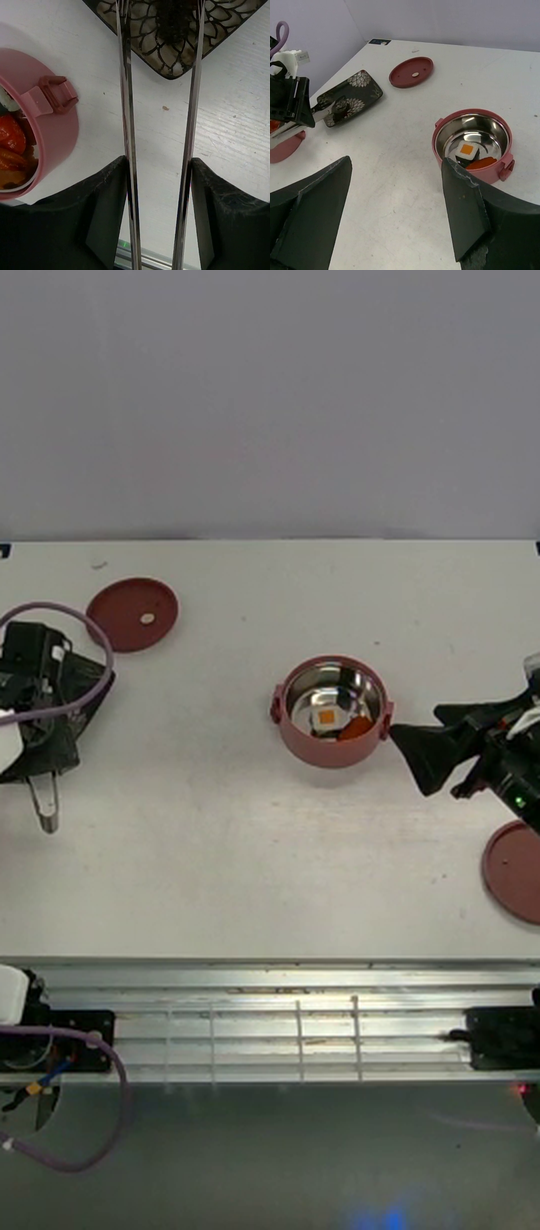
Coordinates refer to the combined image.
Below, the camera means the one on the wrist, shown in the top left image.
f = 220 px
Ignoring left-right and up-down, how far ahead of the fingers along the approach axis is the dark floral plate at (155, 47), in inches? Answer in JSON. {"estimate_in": 3.9}
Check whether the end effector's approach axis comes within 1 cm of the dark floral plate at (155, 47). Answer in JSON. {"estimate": false}
